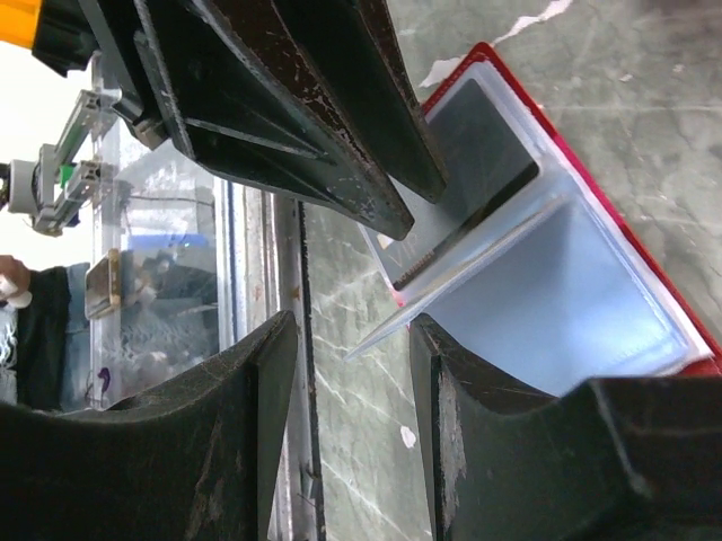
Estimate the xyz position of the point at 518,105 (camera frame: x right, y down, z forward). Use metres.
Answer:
(0.059, -0.065, 0.176)

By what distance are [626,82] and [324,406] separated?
21.8 cm

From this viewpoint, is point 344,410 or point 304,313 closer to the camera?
point 344,410

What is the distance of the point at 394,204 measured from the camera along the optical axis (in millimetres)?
144

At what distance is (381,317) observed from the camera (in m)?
0.232

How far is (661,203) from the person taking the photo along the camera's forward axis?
143mm

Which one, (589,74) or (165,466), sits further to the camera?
(589,74)

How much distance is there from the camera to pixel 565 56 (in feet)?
0.549

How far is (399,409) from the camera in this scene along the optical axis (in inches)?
8.72

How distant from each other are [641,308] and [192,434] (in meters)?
0.133

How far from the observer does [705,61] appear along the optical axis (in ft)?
0.446

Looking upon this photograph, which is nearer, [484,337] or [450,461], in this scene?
[450,461]

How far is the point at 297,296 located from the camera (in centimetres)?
31.6

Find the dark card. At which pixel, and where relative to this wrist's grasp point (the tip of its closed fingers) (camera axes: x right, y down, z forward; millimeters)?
(474, 169), offset (46, -57, 32)

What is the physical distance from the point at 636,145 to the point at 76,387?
3.677ft

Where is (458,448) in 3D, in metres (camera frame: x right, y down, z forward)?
(0.016, 0.032, 0.078)

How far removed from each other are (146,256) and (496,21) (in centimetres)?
47.3

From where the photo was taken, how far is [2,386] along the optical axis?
866 mm
